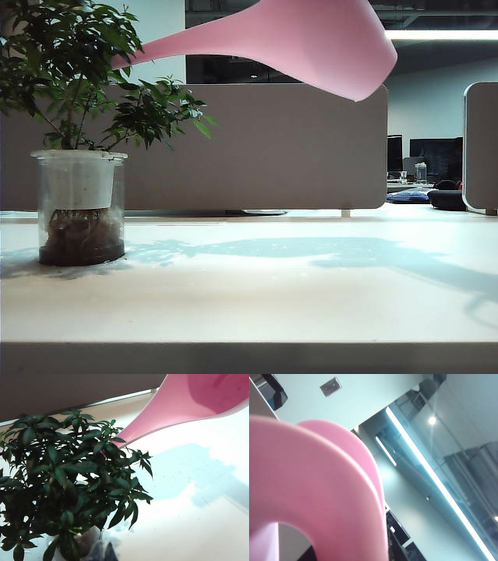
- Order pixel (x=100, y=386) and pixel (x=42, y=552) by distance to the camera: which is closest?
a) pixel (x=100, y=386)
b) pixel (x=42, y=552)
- b)
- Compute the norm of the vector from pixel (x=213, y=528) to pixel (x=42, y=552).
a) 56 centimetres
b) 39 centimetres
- b)
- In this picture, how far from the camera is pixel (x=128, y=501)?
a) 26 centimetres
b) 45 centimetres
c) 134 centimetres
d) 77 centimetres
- a)
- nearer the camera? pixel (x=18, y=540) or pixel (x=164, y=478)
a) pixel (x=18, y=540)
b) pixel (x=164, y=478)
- a)
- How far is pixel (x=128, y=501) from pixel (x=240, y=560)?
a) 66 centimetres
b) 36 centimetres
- b)
